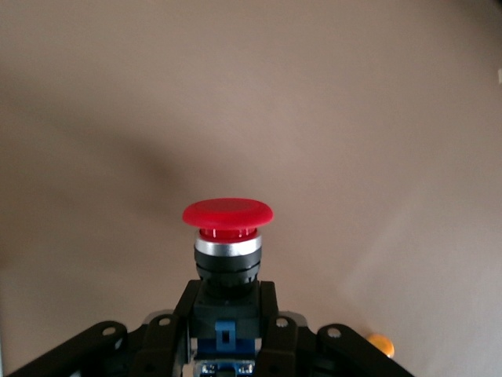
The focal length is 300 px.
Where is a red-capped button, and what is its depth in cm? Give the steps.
Position in the image: (225, 219)
Edge pixels: (183, 220), (271, 220)
Apparent span = 271 - 183 = 88 px
True span ≈ 3.9 cm
Distance from the camera = focal length · true span / apparent span = 300 · 3.9 / 88 = 13.3 cm
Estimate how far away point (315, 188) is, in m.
0.39
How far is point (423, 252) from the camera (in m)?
0.43
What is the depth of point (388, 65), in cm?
36.9
